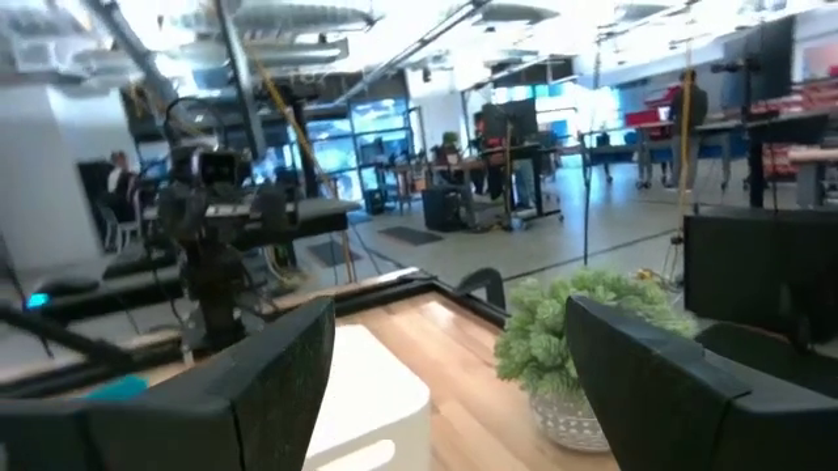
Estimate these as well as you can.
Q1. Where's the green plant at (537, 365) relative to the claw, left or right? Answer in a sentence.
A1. The lateral correction needed for the green plant at (537, 365) is to the right.

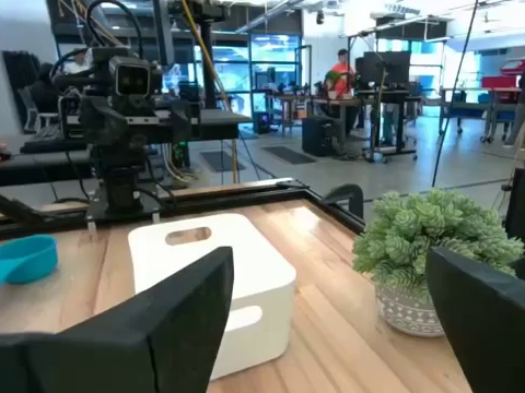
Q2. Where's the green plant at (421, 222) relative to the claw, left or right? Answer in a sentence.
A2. The lateral correction needed for the green plant at (421, 222) is to the right.

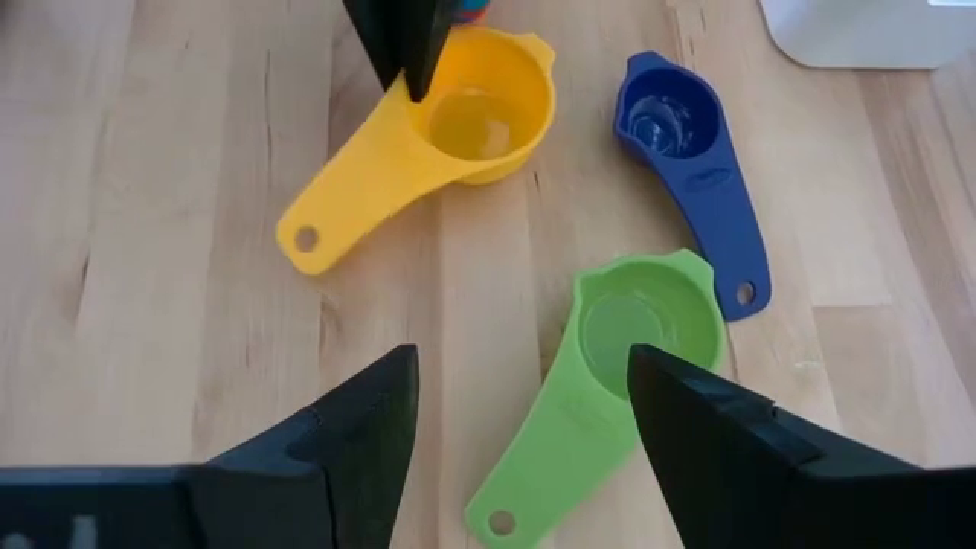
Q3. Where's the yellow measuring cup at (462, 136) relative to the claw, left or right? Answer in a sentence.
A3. The lateral correction needed for the yellow measuring cup at (462, 136) is to the left.

